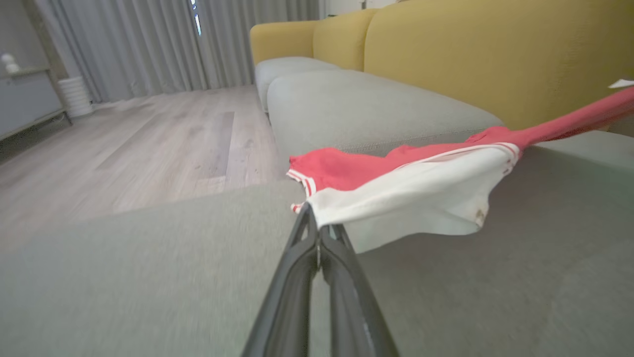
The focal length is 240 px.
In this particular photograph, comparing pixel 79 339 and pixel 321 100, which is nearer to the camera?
pixel 79 339

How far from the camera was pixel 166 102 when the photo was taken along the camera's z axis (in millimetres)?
2599

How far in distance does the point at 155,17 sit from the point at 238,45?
3.056ft

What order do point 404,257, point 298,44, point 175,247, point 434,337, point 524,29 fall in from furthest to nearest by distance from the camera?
1. point 298,44
2. point 524,29
3. point 175,247
4. point 404,257
5. point 434,337

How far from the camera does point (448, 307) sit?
159 mm

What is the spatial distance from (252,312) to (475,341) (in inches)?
5.60

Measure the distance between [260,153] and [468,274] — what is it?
4.105 ft

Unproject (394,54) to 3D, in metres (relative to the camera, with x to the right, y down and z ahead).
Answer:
(0.368, -0.638, 1.135)

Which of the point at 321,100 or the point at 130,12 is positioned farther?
the point at 130,12

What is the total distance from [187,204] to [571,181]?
1.524 ft

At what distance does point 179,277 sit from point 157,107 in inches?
111.14

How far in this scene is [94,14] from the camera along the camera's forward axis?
2488 mm

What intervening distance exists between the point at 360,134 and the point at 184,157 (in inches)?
44.98

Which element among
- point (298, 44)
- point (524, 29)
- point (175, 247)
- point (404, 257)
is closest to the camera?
point (404, 257)

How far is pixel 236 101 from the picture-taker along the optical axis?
7.946 ft

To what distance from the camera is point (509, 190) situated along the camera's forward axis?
26.3 cm

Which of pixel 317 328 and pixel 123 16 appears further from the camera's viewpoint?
pixel 123 16

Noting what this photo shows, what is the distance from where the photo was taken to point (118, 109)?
2.475 metres

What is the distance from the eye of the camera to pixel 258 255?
8.27 inches

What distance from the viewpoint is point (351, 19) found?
1533 millimetres

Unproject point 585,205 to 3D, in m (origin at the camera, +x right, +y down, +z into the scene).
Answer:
(0.276, 0.017, 0.233)

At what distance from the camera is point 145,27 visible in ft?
8.775

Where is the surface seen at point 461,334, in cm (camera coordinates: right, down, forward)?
(8.9, 8.9, 14.4)
